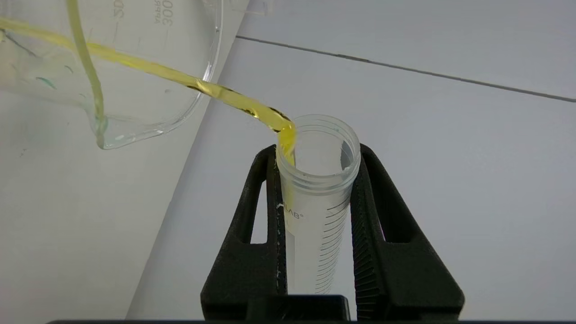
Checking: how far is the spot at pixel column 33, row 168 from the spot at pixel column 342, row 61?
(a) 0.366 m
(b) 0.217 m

a

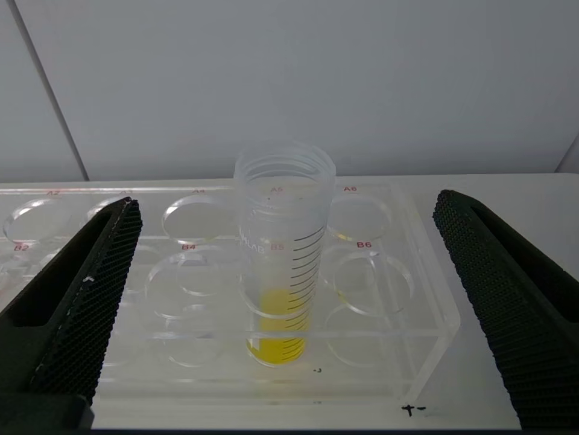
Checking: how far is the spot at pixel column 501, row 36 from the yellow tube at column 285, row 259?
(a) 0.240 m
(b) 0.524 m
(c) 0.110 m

a

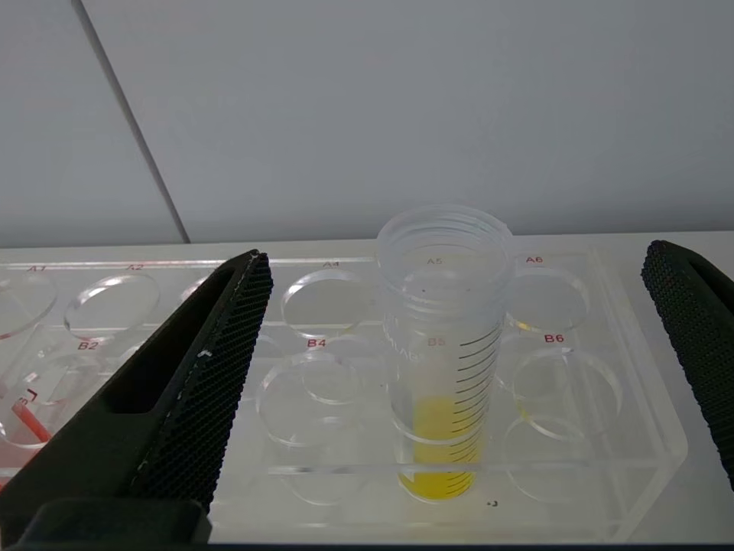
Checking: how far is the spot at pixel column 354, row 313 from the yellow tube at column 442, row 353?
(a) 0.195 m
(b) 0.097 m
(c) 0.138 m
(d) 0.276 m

c

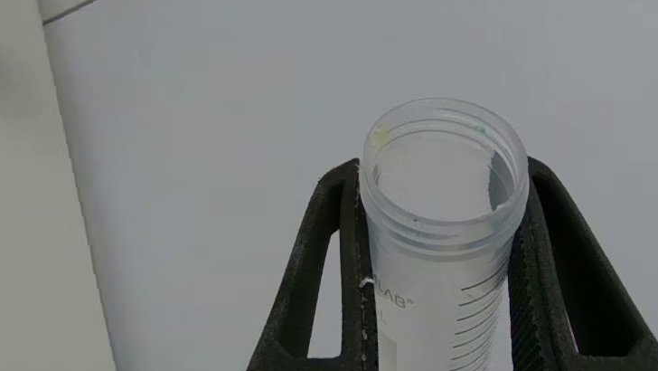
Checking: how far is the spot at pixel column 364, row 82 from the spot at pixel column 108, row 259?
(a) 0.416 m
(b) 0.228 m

b

